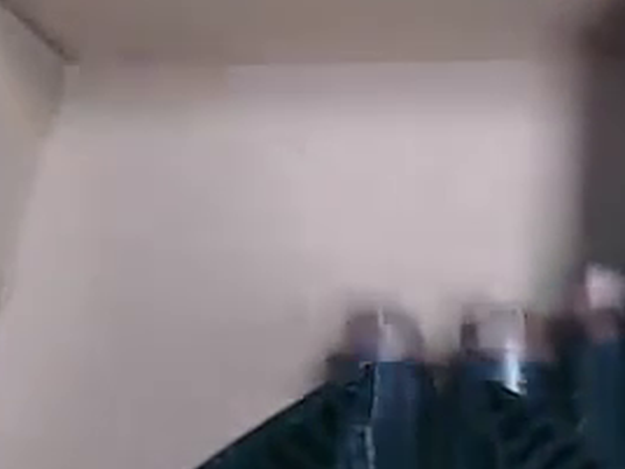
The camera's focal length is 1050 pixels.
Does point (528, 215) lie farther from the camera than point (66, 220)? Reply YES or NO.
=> NO.
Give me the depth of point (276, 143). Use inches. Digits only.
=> 8.4
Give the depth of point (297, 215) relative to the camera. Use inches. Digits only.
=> 8.1
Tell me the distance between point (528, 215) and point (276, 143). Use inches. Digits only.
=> 2.1
